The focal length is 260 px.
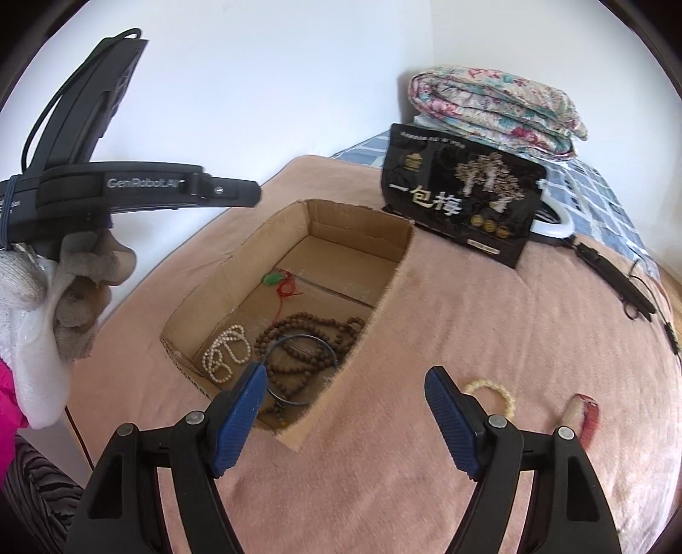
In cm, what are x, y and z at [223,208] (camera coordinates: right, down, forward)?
(-24.4, -17.9, 47.7)

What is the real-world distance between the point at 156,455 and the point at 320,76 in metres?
0.764

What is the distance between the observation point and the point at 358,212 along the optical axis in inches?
12.52

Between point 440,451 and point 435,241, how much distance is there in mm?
281

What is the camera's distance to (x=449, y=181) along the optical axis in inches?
12.49

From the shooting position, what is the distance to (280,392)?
224 millimetres

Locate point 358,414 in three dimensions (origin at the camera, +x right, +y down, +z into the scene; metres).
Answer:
(0.014, 0.103, 0.213)

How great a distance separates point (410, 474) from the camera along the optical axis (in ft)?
0.564

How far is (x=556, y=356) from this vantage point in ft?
0.716

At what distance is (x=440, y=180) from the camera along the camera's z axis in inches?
12.75

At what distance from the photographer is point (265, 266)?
32.6cm

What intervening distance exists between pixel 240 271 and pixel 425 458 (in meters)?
0.274

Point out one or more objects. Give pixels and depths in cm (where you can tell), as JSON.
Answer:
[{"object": "cardboard box", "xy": [362, 217], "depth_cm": 31.9}, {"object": "brown bead necklace", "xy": [307, 341]}, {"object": "thin blue bangle", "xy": [299, 367]}, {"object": "white pearl string", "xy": [219, 344]}, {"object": "pale bead bracelet", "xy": [492, 390]}, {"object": "green pendant", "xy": [273, 279], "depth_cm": 32.2}]

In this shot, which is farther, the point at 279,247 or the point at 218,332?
the point at 279,247

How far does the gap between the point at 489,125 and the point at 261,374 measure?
1.120m

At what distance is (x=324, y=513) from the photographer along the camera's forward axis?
6.15 inches

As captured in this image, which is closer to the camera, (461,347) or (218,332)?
(461,347)

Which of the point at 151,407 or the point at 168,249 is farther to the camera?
the point at 168,249
